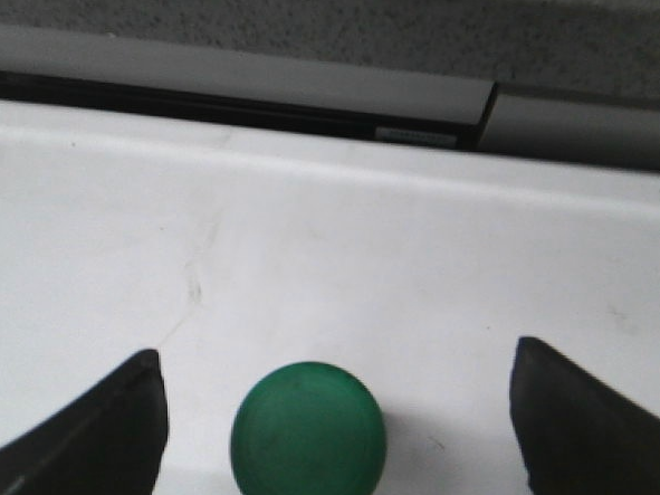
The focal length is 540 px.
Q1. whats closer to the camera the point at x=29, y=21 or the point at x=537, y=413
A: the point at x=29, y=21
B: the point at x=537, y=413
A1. B

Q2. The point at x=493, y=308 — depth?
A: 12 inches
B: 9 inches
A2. B

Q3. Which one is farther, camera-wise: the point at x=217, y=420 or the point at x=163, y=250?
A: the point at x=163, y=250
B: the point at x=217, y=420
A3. A

